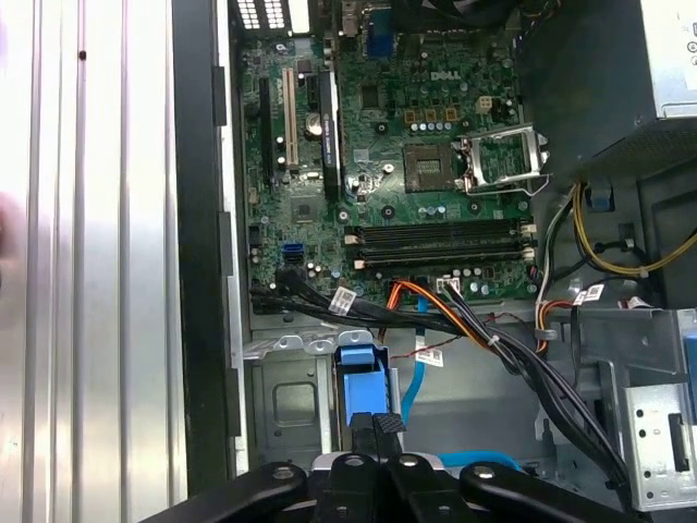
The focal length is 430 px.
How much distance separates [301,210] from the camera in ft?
1.227

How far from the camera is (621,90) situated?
267 millimetres

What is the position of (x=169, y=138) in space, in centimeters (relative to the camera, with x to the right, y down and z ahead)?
(-16.6, -12.0, 40.1)

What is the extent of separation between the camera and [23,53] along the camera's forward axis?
407 millimetres

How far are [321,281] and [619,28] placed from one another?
10.61 inches

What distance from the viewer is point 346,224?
37.5 cm

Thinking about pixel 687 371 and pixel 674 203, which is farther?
pixel 674 203

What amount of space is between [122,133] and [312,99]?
0.599 feet

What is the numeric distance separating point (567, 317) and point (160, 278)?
1.123 ft

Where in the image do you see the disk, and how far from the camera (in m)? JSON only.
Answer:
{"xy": [362, 384], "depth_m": 0.222}

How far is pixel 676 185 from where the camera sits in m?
0.350

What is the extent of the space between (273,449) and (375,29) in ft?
1.215

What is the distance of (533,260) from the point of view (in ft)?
1.230

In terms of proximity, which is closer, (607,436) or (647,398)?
(647,398)

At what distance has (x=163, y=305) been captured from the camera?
1.261 feet

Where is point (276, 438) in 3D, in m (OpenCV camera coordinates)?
(-0.061, 0.148, 0.373)

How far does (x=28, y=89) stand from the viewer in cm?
40.4

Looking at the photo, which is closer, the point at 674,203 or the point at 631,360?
the point at 631,360
